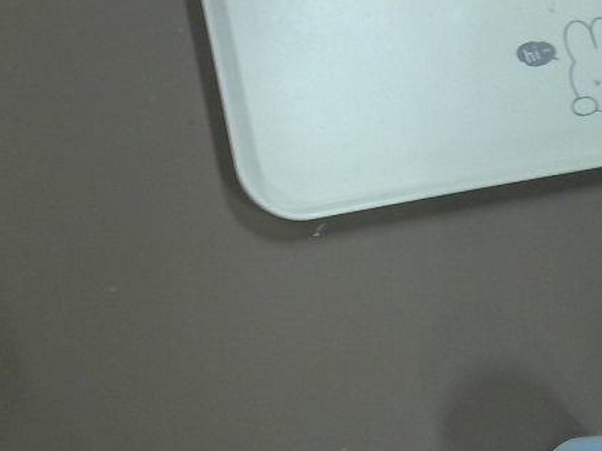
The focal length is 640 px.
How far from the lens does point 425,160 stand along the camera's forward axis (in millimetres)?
371

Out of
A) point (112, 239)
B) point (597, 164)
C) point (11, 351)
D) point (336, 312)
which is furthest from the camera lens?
point (597, 164)

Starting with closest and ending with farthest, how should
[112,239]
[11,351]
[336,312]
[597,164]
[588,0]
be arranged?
[11,351] < [112,239] < [336,312] < [597,164] < [588,0]

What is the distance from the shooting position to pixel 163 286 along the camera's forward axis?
316 mm

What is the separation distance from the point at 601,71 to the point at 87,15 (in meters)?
0.31

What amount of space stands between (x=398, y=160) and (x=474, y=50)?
9.0 cm

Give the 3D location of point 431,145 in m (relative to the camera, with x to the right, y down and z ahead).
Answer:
(0.074, -0.046, 0.374)

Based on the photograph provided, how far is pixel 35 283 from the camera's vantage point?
300 mm

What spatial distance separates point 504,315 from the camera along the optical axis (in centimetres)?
36.3

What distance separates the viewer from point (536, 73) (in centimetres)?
40.5

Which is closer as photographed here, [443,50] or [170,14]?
[170,14]

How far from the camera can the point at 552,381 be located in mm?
362

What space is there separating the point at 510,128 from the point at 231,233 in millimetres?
182

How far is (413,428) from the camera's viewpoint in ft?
1.09

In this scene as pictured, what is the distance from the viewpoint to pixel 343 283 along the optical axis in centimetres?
34.2

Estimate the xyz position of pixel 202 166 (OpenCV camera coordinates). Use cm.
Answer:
(-5.2, -3.1, 33.6)

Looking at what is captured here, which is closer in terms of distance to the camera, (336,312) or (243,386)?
(243,386)

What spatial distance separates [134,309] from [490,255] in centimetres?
20.0

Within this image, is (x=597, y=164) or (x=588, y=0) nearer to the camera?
(x=597, y=164)

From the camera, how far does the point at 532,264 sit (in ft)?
1.23

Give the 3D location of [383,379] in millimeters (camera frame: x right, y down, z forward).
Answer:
(43, 81, 335)

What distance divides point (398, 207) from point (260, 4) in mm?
137
